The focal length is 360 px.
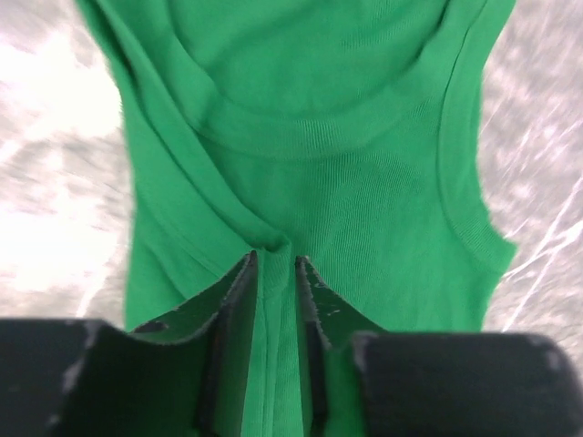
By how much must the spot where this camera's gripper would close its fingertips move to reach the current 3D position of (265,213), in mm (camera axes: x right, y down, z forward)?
(-9, -22, 62)

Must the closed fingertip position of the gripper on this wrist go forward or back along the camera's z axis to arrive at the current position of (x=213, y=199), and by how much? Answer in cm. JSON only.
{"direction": "forward", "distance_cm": 4.5}

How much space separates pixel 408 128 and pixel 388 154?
20 mm

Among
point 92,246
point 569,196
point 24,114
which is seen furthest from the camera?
point 569,196

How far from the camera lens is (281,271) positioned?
0.219 meters

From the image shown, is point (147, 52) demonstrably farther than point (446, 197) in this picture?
No

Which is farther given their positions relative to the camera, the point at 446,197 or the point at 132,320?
the point at 446,197

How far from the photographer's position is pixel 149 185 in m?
0.184

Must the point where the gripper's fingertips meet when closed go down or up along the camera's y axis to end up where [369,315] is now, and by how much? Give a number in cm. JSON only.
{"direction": "down", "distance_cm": 4.9}

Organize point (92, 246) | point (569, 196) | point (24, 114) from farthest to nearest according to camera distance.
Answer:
point (569, 196)
point (92, 246)
point (24, 114)

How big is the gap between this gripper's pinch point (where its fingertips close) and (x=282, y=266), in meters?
0.070

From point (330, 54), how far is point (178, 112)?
0.090 meters

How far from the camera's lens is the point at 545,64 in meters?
0.250

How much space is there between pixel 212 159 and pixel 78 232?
0.262 ft

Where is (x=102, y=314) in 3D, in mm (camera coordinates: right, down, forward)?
(-106, 53, 199)

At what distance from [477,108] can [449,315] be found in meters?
0.153

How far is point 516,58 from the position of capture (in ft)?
0.792

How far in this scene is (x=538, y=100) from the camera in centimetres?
25.6

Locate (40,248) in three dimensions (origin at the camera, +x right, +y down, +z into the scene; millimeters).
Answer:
(-129, 15, 182)

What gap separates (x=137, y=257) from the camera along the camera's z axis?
19.6 cm

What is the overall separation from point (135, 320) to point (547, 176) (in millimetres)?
314

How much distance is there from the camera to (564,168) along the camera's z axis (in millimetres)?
280

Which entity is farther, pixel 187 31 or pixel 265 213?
pixel 265 213

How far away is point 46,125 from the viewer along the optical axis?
17.0cm

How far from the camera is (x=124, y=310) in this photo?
0.202 metres

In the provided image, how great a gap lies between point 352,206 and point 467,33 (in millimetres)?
124

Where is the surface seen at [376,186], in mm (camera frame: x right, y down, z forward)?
(56, -22, 229)
